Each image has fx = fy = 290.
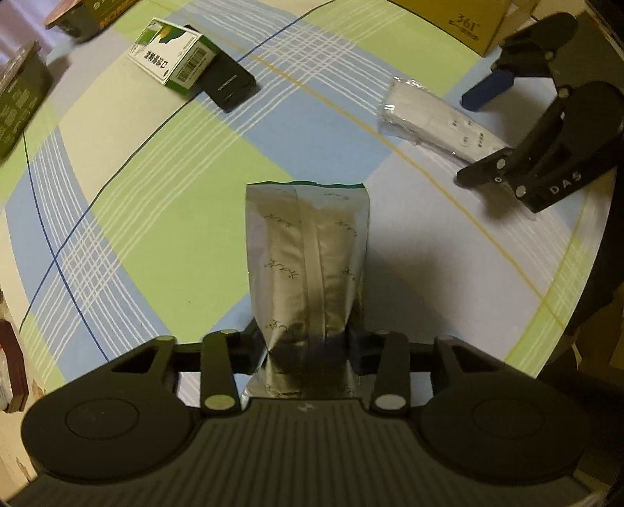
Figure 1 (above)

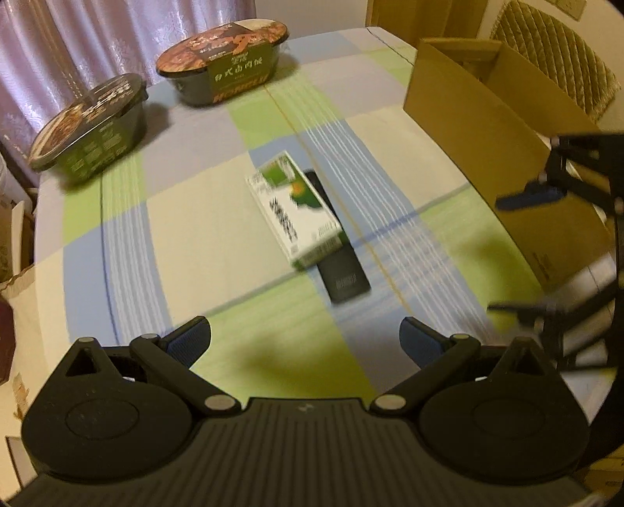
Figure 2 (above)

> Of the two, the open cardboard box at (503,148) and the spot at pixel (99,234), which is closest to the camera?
The open cardboard box at (503,148).
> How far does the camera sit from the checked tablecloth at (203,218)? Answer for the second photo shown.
311mm, roughly.
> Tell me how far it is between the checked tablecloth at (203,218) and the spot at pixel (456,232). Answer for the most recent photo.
Close to 288mm.
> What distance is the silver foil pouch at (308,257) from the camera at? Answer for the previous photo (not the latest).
The depth is 98mm.
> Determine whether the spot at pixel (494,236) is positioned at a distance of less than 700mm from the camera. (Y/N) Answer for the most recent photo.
Y
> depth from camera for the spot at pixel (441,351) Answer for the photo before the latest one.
Approximately 80mm.
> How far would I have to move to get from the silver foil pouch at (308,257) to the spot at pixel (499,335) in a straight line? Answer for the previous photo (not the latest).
Around 175mm.
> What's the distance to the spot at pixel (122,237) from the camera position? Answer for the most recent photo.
The camera is 300mm from the spot at pixel (122,237).
